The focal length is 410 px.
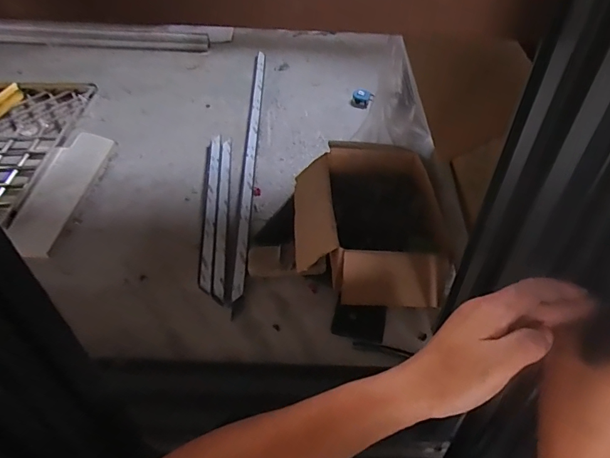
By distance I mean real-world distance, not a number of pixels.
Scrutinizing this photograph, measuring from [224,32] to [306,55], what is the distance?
1.387ft

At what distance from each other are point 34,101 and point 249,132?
31.79 inches

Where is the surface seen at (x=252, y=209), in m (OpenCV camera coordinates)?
(-0.152, -0.056, 1.224)

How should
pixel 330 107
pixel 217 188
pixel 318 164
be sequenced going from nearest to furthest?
1. pixel 318 164
2. pixel 217 188
3. pixel 330 107

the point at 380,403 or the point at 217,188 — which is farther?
the point at 217,188

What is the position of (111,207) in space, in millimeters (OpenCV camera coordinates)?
(-565, -64, 1262)

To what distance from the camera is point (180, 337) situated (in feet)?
3.226

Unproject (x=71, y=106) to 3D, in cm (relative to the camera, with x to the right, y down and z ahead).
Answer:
(-84.4, -44.3, 156.6)

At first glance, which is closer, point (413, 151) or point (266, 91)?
point (413, 151)

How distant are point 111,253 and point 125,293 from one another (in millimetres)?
132

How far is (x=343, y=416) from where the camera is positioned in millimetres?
286

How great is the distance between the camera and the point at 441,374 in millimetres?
266

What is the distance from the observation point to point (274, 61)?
1.769 metres

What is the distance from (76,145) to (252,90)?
642 mm

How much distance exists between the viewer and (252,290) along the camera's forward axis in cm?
103.8

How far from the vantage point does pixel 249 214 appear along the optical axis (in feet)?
3.982

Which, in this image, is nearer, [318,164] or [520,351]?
[520,351]

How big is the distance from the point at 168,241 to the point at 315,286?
0.424 m

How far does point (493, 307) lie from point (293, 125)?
4.226 ft

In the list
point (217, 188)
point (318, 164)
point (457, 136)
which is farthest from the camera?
point (217, 188)

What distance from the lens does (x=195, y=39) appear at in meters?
1.826

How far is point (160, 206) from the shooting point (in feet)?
4.123

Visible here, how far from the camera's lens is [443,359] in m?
0.270
